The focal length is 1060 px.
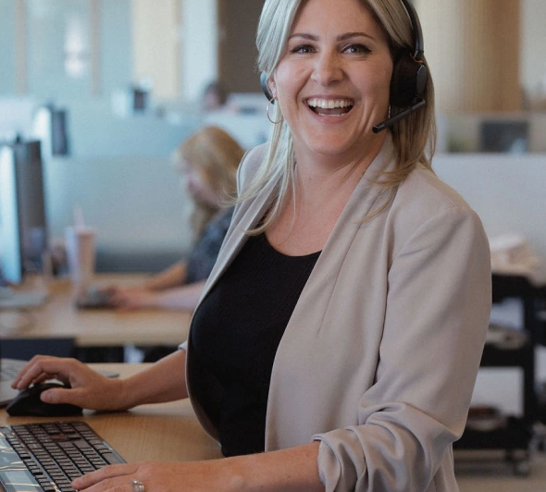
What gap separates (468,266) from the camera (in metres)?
1.39

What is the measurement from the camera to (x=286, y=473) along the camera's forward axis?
51.1 inches

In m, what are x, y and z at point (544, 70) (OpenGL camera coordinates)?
(3.23, 2.08, -12.47)

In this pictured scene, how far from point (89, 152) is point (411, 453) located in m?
5.64

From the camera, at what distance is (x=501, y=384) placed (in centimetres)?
544

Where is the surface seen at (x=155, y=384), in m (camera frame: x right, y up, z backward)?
(-0.20, -0.23, -1.80)

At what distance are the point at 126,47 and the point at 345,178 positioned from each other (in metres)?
13.0

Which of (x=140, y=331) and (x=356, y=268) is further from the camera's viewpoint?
(x=140, y=331)

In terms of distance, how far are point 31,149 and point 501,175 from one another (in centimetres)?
210

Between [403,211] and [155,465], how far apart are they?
18.7 inches

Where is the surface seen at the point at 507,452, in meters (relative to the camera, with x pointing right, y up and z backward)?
(0.93, -0.82, -4.21)

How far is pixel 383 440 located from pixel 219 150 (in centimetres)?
235

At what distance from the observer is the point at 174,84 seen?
46.5 feet

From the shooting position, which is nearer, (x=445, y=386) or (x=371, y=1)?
(x=445, y=386)

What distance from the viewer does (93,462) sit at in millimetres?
1492

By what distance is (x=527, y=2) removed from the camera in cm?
940

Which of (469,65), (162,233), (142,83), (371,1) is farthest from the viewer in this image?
(142,83)

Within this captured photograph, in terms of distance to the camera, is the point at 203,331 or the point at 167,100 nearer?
the point at 203,331

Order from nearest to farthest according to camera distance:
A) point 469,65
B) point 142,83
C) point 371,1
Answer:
point 371,1, point 469,65, point 142,83

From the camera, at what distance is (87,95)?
14418mm

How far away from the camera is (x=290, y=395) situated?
1.46 meters

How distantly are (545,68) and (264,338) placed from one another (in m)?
11.3

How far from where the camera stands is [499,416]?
13.9ft
